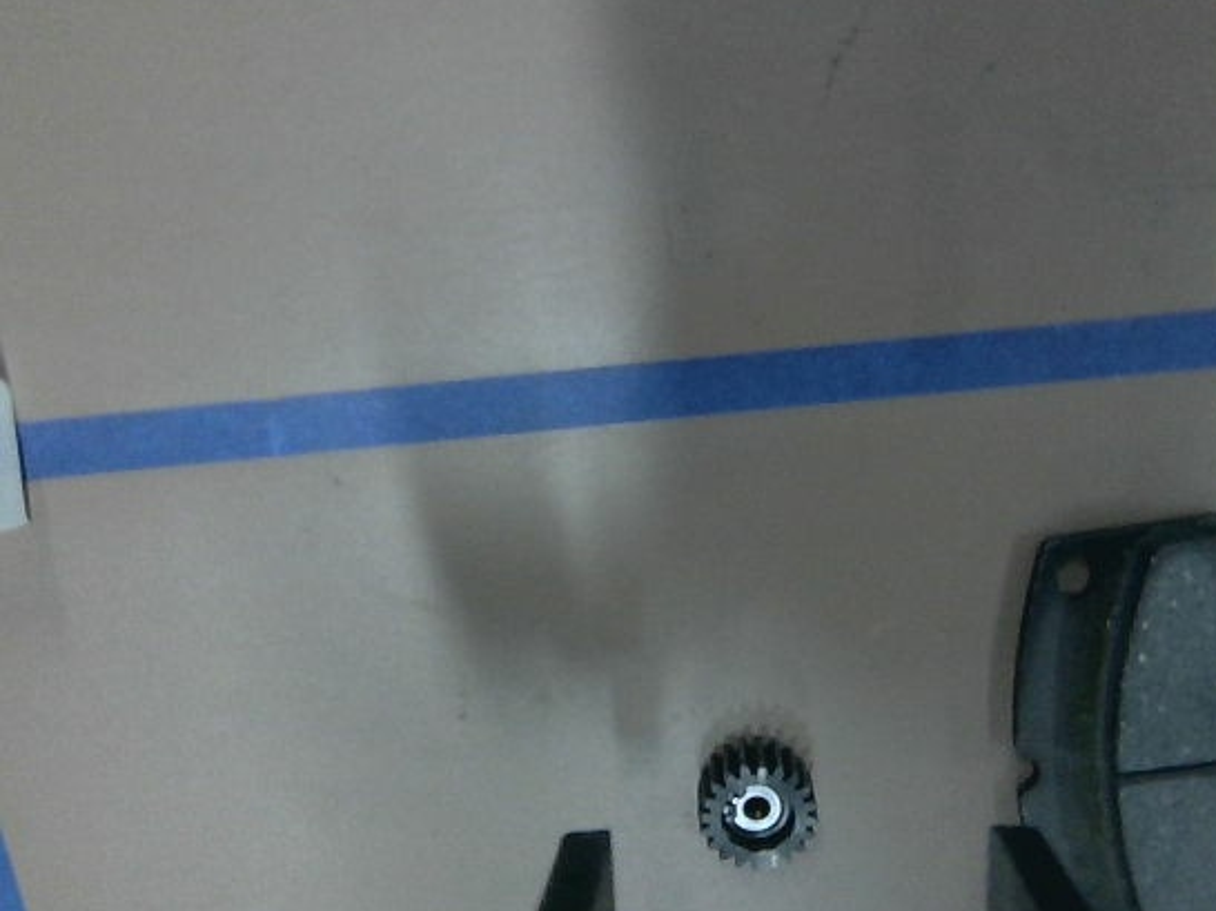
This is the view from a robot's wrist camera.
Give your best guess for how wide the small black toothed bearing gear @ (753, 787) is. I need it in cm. 2.3 centimeters
